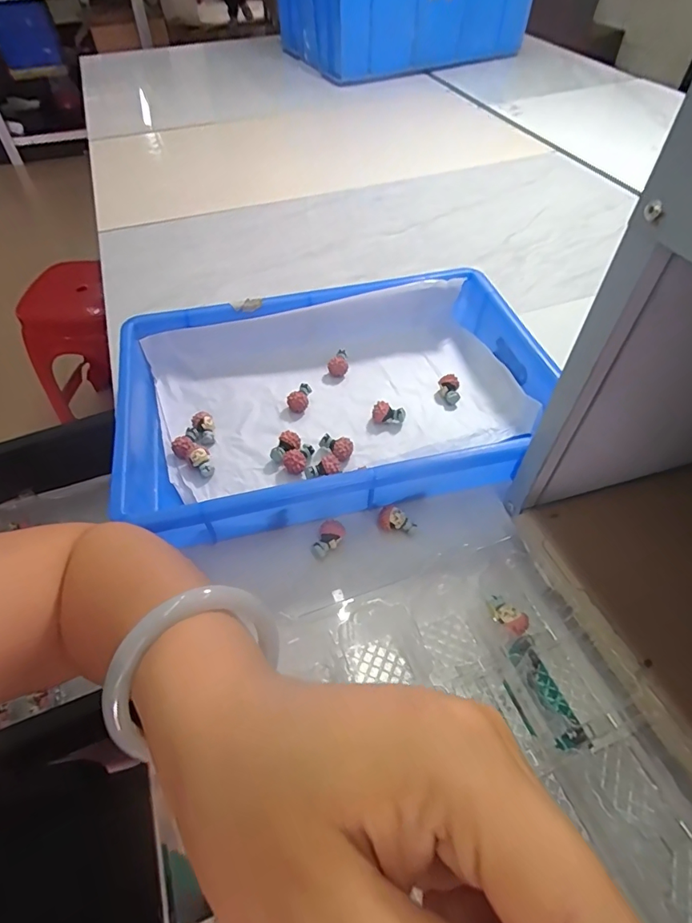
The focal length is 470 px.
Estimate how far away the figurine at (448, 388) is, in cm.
45.6
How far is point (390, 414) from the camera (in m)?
0.43
